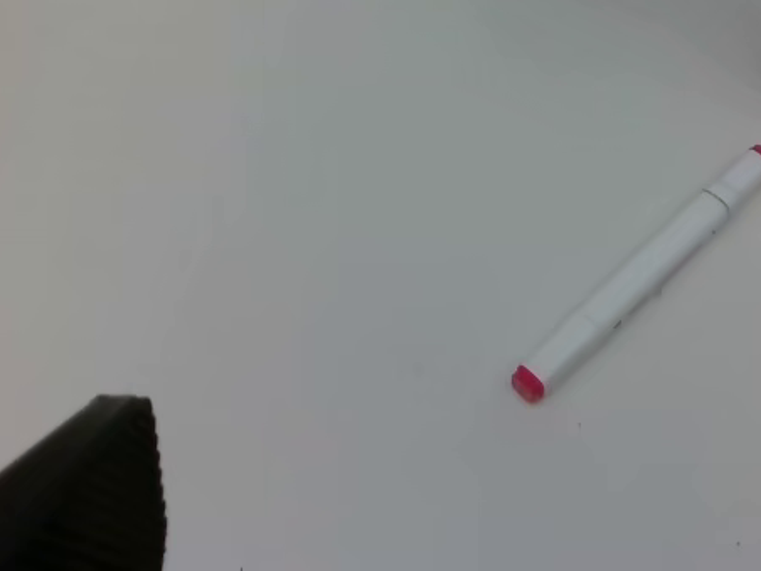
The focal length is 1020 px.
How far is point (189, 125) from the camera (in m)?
0.48
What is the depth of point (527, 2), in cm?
52.3
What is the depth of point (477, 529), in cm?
37.0
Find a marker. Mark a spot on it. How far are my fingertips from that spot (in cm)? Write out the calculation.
Where the fingertips would meet: pixel (483, 420), depth ≈ 12.4 cm
Marker: pixel (650, 266), depth ≈ 42.1 cm
Ahead = object depth − fingertip depth = 42.1 − 12.4 = 29.7 cm
Right of the fingertips ≈ 7.7 cm
Down from the fingertips ≈ 0.9 cm
Distance = √(ahead² + right² + down²) = √(29.7² + 7.7² + 0.9²) = 30.7 cm
